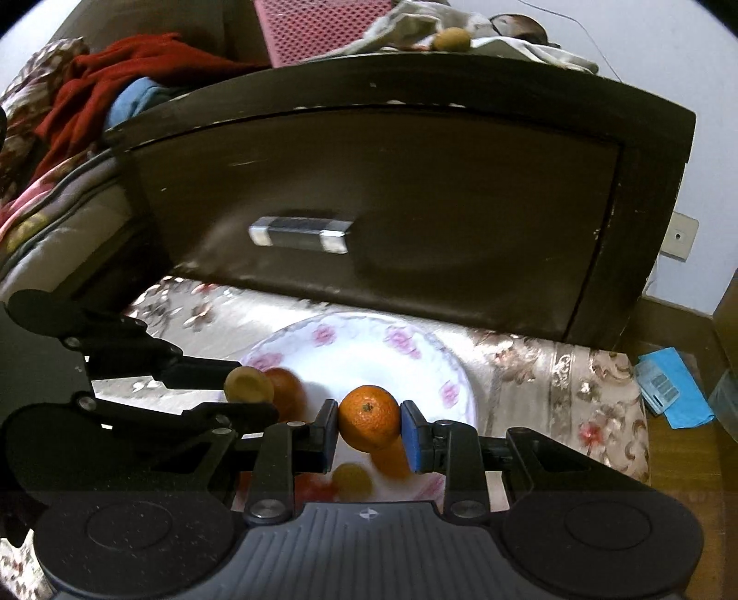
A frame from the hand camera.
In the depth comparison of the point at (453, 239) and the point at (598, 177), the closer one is the point at (598, 177).
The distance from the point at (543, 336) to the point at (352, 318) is 156mm.
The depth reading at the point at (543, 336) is 252mm.
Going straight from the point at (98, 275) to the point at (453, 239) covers 425mm.
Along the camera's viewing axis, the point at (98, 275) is 336mm out.
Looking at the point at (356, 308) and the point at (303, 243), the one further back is the point at (356, 308).
